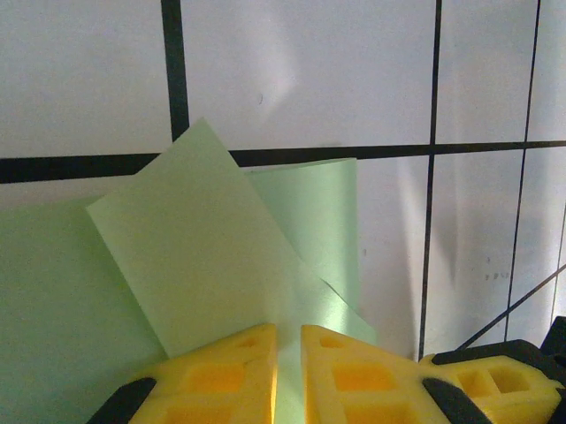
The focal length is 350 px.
- Pixel (240, 116) vs pixel (501, 215), which is nearer the lens?
- pixel (240, 116)
- Which is nearer in depth, pixel (149, 222) or pixel (376, 200)?
- pixel (149, 222)
- Out of pixel (196, 92) and pixel (285, 397), which one is the farther away?
- pixel (285, 397)
